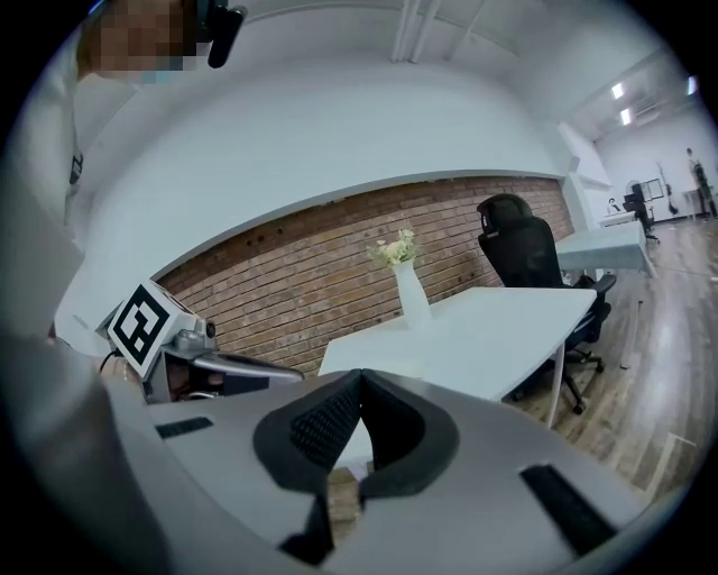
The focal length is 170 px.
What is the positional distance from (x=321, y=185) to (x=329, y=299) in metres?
0.592

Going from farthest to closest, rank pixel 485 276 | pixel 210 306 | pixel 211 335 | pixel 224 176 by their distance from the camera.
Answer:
pixel 485 276 → pixel 210 306 → pixel 224 176 → pixel 211 335

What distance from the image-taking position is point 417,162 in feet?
2.678

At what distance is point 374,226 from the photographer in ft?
3.050

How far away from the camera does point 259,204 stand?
0.739 metres

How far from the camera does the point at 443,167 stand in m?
0.832

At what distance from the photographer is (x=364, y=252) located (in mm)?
923

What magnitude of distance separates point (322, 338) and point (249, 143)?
1238 millimetres

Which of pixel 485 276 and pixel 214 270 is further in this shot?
pixel 485 276

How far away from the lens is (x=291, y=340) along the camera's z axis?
2.888 ft

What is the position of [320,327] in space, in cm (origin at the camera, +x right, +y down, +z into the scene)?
(-22.5, 23.2, 89.6)

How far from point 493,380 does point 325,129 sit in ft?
4.156

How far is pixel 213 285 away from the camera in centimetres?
84.1

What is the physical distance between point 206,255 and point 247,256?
31.3 centimetres

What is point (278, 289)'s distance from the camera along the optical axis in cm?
87.9

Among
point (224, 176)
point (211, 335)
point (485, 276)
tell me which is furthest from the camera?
point (485, 276)

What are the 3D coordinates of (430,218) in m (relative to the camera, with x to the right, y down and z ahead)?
(0.423, -0.410, 0.962)

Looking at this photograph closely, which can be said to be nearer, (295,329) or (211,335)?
(211,335)

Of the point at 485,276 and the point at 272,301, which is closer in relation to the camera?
the point at 272,301

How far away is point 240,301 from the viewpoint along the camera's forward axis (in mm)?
857

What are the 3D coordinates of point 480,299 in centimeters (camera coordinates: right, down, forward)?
(49.4, 5.9, 61.7)

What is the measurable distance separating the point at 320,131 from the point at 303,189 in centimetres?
40.3

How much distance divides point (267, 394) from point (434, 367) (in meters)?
0.354
